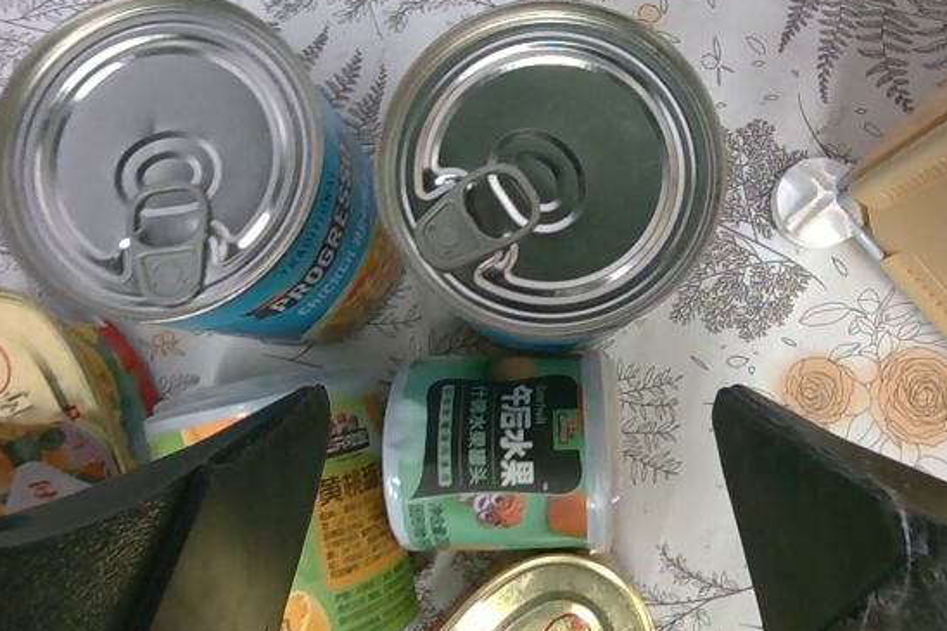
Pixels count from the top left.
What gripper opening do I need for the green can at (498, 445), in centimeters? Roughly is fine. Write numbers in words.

seven centimetres

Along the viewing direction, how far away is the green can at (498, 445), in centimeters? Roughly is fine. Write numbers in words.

twenty centimetres

